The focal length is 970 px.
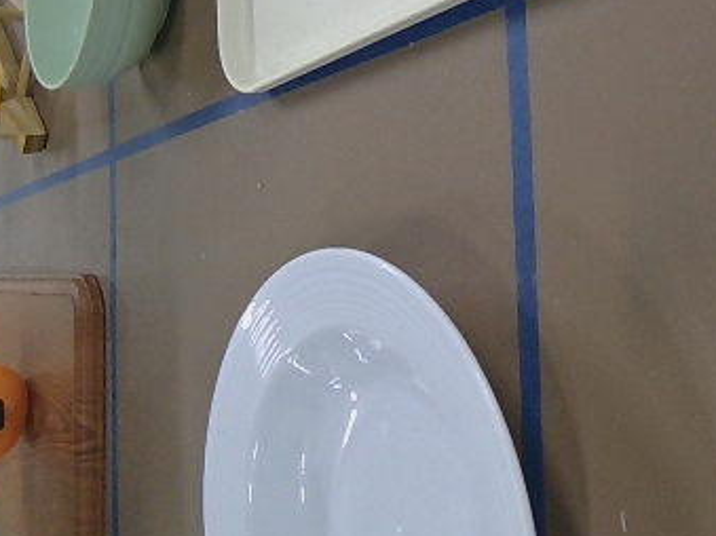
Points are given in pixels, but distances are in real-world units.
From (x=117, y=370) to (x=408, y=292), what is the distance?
1.266ft

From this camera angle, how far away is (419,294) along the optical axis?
1.056 feet

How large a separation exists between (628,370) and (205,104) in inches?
12.90

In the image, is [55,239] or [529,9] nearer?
[529,9]

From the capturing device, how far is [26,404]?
777 millimetres

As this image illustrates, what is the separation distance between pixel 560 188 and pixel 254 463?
19.7 cm

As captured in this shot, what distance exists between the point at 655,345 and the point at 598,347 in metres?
0.02

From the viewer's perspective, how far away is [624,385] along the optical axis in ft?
0.97

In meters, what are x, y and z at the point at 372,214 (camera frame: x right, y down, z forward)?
(0.006, -0.023, 0.410)

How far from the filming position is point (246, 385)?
1.418ft

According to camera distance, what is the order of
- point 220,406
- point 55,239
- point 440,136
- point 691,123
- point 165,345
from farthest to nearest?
point 55,239
point 165,345
point 220,406
point 440,136
point 691,123

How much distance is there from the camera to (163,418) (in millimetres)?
598

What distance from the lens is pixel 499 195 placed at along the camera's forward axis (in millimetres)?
343

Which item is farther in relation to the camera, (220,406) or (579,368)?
(220,406)

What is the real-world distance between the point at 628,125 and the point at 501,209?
0.06 metres

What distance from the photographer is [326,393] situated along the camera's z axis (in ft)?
1.33

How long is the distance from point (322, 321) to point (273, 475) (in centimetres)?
8.6

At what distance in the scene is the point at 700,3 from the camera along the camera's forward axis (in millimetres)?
269

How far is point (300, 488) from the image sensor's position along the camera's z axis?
425mm

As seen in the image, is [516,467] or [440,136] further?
[440,136]

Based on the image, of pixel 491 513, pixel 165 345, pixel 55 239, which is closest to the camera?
pixel 491 513

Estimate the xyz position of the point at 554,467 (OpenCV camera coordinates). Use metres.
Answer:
(0.065, 0.066, 0.320)

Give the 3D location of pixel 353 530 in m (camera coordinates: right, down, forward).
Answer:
(-0.001, 0.108, 0.404)
